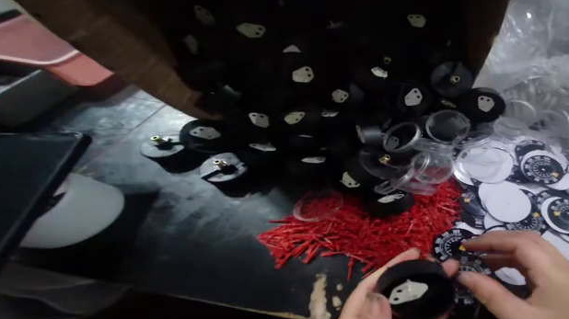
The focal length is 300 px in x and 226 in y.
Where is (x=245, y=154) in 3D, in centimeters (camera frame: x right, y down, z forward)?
(-3.6, -0.8, 38.6)

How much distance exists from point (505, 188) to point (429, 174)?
8.4 centimetres

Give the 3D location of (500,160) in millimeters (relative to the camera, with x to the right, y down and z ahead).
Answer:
(207, -1, 253)

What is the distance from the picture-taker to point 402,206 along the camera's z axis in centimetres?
26.3

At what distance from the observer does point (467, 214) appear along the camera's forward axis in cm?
25.4

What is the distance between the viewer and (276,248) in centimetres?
31.1

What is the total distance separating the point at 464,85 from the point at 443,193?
15.9 cm

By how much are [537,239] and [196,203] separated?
0.333 meters

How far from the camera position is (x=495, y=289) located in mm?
150

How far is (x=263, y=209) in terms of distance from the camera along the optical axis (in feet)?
1.143

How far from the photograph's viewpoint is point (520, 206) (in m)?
0.226

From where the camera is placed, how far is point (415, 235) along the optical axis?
25.1 cm

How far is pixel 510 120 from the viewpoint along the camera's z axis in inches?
10.82

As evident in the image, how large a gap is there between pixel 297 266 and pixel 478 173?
20.8cm

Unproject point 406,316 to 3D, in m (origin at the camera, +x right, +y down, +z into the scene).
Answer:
(0.069, 0.137, 0.177)

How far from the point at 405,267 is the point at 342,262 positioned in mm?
112

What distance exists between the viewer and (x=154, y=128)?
48.2 cm
